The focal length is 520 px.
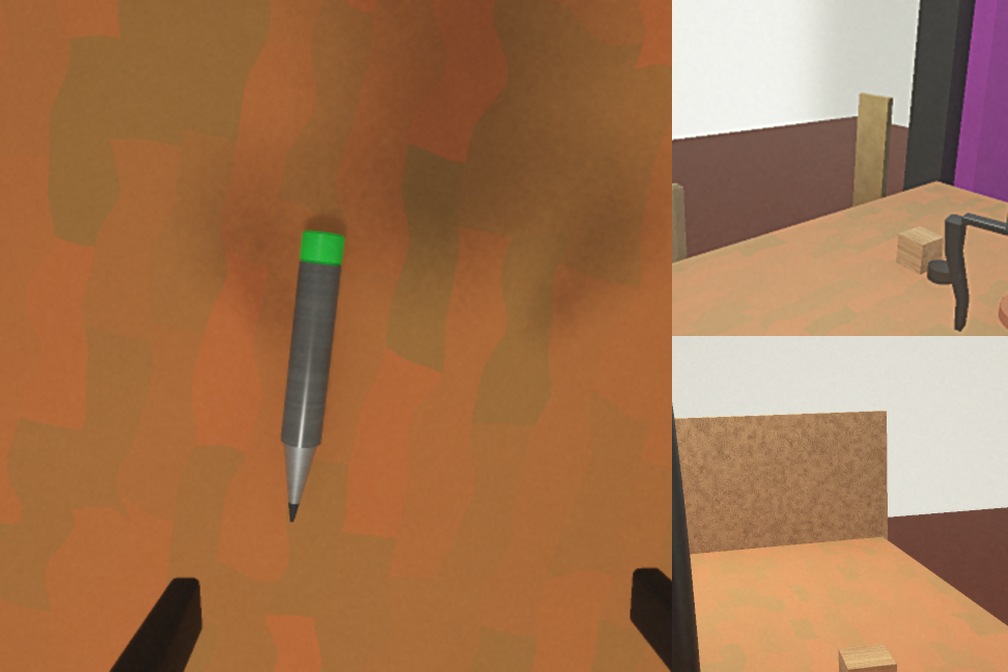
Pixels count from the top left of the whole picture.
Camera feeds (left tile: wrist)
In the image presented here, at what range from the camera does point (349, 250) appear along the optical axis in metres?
0.228

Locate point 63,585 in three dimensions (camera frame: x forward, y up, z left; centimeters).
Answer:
(25.6, -12.0, 13.0)

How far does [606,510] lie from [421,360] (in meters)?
0.113

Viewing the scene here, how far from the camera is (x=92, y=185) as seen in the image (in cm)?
23.0

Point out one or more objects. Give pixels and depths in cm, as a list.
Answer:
- marker (310, 356): 21.7 cm

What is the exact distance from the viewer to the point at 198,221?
0.230 meters

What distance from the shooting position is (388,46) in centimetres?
21.6

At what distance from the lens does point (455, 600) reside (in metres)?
0.247

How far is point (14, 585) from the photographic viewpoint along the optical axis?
0.257 meters

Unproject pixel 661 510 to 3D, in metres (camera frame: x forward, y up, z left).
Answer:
(0.236, -0.082, -0.153)

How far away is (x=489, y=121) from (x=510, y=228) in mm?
46

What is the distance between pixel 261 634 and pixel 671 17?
332 millimetres

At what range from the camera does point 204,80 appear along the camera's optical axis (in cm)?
22.2

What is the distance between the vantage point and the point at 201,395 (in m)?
0.240

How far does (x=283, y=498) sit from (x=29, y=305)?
14.3cm
